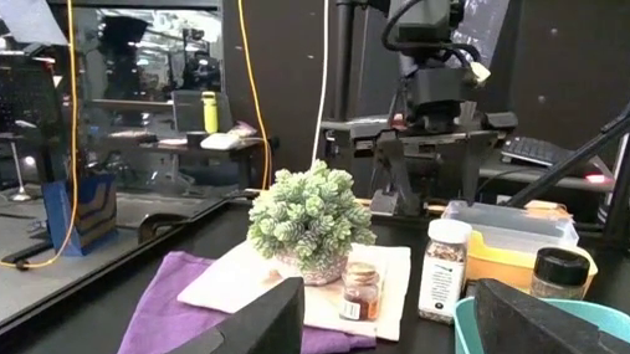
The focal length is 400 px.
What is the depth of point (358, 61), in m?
1.49
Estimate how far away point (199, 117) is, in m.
2.72
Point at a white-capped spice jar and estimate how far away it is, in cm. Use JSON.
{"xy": [442, 266], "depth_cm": 42.5}
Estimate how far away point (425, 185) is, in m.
0.74
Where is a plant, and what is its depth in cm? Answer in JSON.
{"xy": [310, 219], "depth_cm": 44.1}
